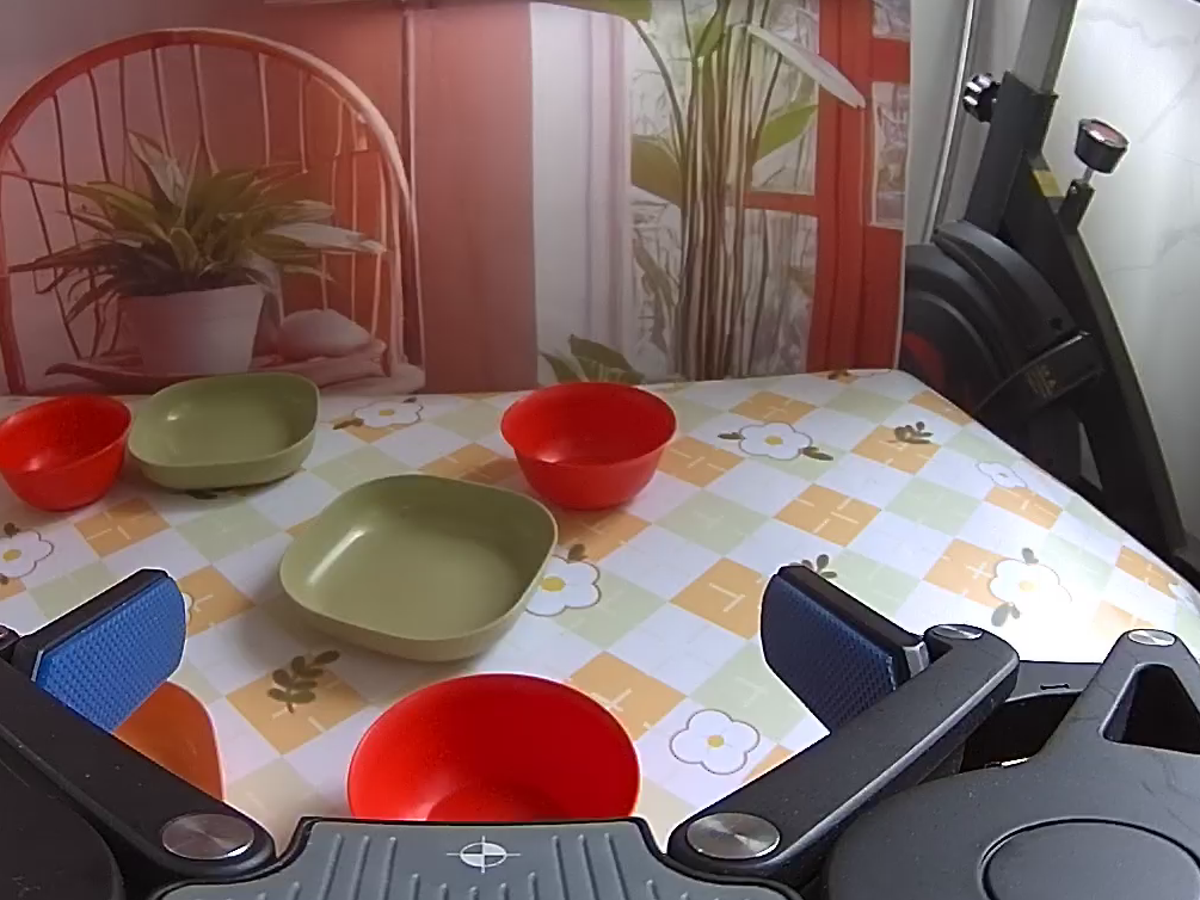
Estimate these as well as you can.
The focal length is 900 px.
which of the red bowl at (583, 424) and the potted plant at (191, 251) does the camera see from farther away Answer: The potted plant.
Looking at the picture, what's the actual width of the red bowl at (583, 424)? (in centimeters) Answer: Approximately 10.8 cm.
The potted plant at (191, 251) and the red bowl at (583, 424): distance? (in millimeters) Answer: Approximately 418 mm.
